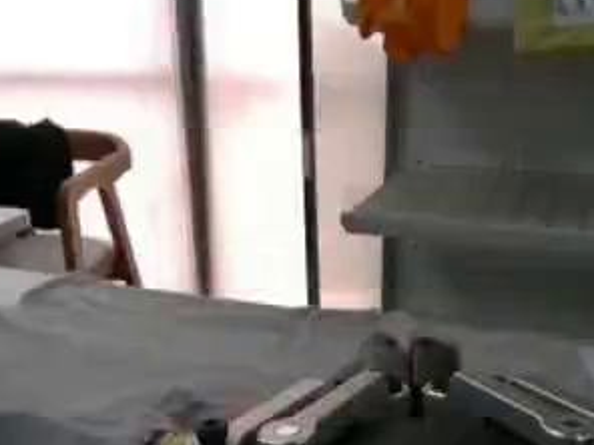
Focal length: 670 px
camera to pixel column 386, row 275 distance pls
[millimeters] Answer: 1576 mm
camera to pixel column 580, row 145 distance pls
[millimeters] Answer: 1328 mm
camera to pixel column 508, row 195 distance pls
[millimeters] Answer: 1232 mm
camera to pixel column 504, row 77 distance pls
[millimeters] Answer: 1362 mm
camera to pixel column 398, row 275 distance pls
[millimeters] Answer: 1562 mm
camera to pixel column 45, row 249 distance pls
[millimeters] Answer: 1863 mm
